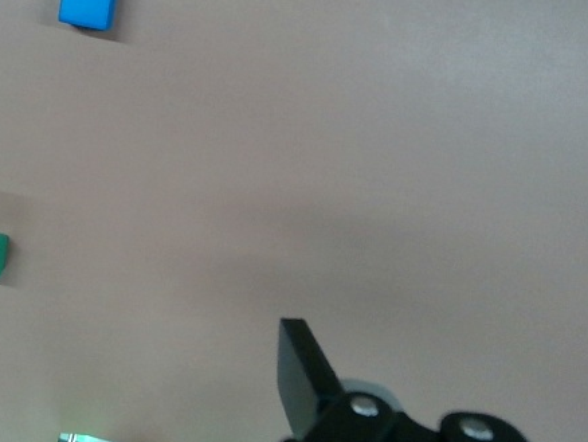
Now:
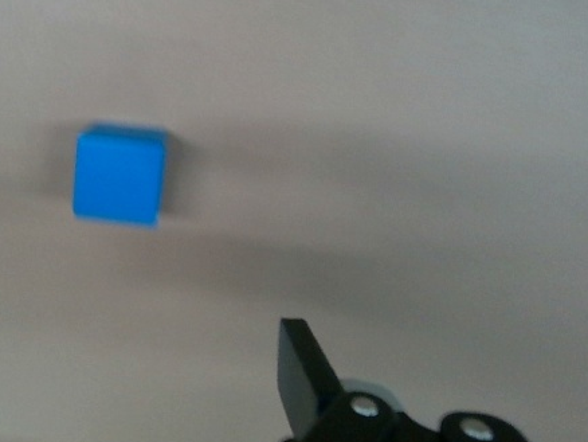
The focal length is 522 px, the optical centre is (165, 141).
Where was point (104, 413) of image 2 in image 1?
[63, 171]
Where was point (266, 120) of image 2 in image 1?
out of view
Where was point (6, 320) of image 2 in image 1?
[6, 103]
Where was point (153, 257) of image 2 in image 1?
[102, 66]
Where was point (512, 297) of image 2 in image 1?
[318, 108]
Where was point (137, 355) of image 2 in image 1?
[88, 132]
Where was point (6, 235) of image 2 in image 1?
[12, 45]
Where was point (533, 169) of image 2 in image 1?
[331, 27]
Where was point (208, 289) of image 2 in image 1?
[135, 89]
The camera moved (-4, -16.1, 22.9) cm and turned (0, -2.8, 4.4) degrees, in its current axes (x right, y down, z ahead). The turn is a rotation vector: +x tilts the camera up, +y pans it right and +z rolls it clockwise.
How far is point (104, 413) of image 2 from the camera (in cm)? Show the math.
Same point in image 1: (63, 171)
Lens distortion: small
With the camera's turn undone = (63, 171) rotated by (0, 2.8, -4.4) degrees = (92, 177)
Parallax in y = 177 - 413 = -236 px
Pixels from centre = 177 - 141 = 36 px
Depth = (focal length × move down - pixels from centre × move ahead) / parallax = (522 × (-16.1) - 36 × 22.9) / (-236) = (-8404.2 - 824.4) / (-236) = -9228.6 / (-236) = 39.1 cm
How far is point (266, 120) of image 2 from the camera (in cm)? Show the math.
Same point in image 1: out of view, so can't triangulate
Estimated depth ≈ 34.0 cm
